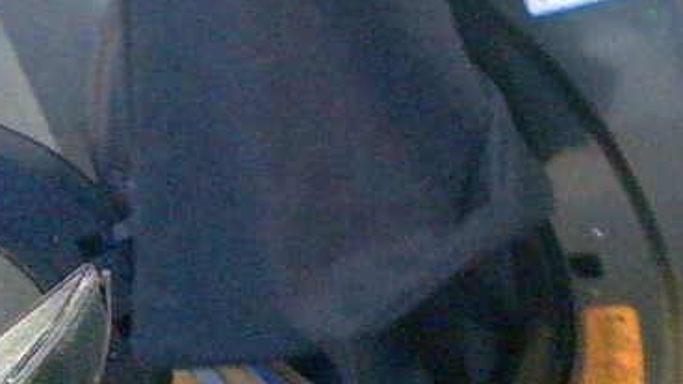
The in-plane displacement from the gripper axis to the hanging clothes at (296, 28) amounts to 2.3 centimetres to the left and 5.0 centimetres down.
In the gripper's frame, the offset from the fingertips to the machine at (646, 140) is 14.1 centimetres to the right, 11.7 centimetres down and 22.1 centimetres forward.
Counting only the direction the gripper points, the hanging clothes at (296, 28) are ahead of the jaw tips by 19.6 centimetres.
